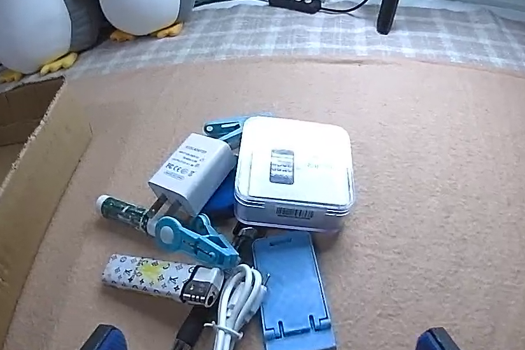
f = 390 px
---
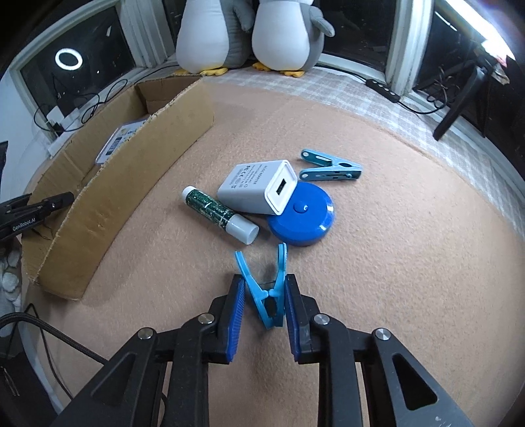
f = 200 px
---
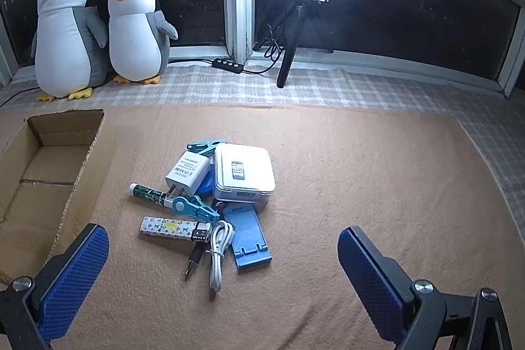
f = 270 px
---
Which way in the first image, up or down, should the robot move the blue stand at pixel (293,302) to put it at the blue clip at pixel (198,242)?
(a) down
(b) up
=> b
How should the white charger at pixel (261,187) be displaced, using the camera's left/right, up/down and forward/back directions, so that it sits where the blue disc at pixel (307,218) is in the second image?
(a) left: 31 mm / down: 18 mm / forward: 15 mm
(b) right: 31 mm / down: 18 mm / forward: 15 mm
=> b
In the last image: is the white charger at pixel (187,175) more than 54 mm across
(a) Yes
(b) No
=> b
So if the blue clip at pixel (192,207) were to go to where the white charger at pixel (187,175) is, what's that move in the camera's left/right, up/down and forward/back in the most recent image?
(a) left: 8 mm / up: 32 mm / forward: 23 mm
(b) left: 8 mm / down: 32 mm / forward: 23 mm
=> a
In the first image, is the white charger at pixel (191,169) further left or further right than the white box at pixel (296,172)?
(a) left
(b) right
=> a
